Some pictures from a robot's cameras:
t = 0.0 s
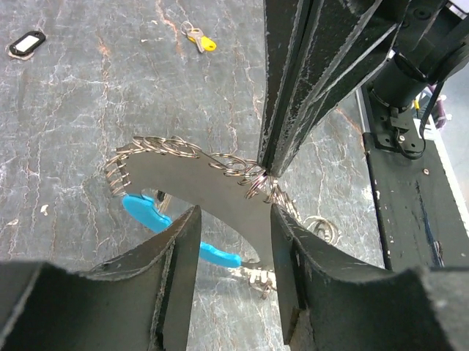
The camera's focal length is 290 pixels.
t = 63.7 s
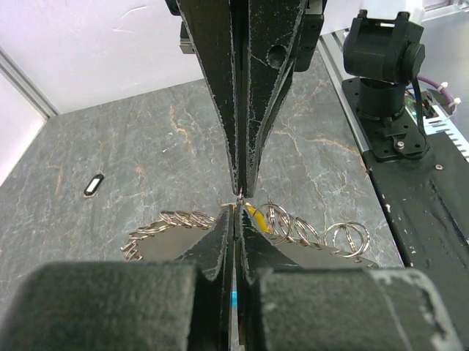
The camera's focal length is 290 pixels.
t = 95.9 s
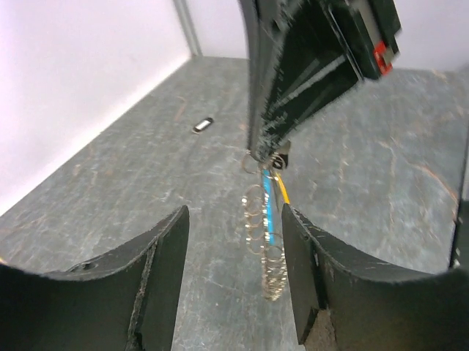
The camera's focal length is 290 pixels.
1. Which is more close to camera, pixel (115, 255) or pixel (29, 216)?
Pixel (115, 255)
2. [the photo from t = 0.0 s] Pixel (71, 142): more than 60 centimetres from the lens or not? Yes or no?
No
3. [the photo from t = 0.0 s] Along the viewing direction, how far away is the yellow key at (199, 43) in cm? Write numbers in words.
Forty-two centimetres
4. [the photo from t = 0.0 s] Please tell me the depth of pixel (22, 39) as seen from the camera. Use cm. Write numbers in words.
Thirty-six centimetres
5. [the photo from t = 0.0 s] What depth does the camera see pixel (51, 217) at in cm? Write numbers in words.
Twenty-six centimetres
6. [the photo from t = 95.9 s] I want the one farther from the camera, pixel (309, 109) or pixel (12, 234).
Pixel (12, 234)
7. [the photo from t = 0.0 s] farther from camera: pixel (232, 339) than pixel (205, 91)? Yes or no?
No
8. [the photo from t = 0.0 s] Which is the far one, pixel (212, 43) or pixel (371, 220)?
Pixel (212, 43)
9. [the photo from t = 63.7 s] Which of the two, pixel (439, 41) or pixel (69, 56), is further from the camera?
Pixel (69, 56)
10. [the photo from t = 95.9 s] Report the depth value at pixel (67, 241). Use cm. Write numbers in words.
Forty-seven centimetres
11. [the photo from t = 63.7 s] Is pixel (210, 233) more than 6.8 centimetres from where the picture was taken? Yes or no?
Yes
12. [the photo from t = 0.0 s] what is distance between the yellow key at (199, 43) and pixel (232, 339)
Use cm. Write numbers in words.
Thirty-nine centimetres
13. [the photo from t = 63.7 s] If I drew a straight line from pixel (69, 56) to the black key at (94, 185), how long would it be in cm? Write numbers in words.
Thirty-seven centimetres
